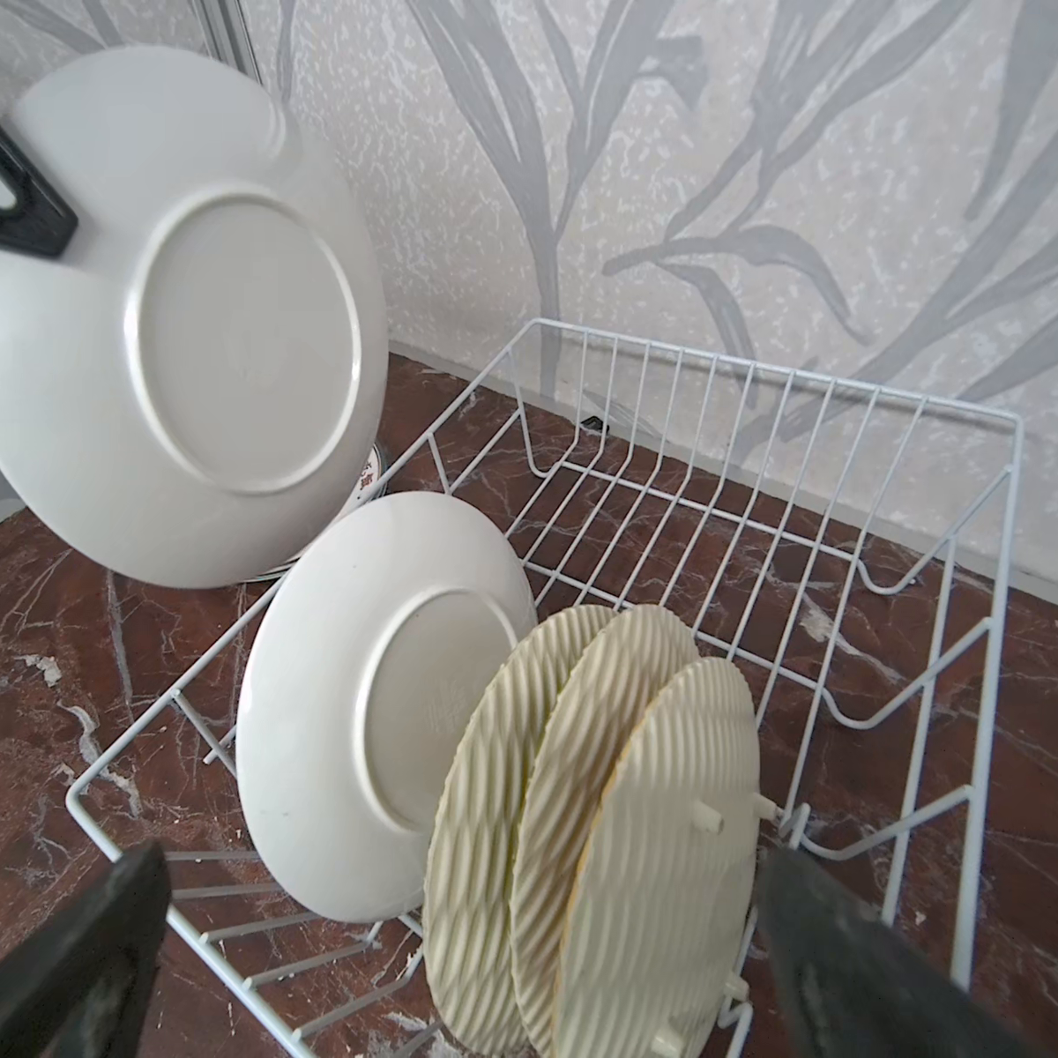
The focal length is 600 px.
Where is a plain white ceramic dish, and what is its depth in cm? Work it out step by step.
Pixel: (173, 365)
Opposite edges: (74, 545), (270, 99)
Apparent size = sqrt((270 - 74)**2 + (545 - 99)**2) = 487 px
Real size ~ 17.4 cm
Distance = focal length * real size / apparent size = 600 * 17.4 / 487 = 21.4 cm
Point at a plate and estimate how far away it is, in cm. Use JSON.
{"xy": [473, 843], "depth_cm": 20.7}
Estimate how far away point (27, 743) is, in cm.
43.3
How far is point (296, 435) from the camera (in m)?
0.22
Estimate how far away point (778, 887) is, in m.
0.09
